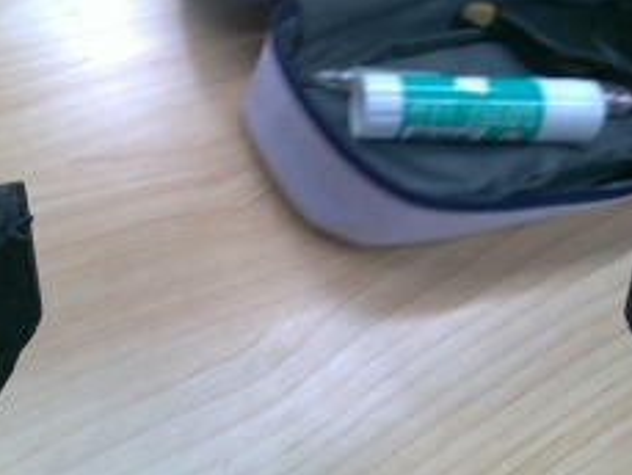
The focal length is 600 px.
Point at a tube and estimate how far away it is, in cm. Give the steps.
Location: (478, 109)
Edge pixels: (351, 105), (605, 111)
Size in the image = √((605 − 351)² + (111 − 105)²) = 254 px
Physical size ≈ 10.0 cm
Distance from the camera = focal length × physical size / size in the image = 600 × 10.0 / 254 = 23.6 cm
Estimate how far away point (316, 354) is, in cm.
18.9
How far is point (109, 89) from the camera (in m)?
0.258
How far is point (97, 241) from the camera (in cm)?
20.8
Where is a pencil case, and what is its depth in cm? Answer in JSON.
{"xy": [404, 205], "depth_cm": 18.7}
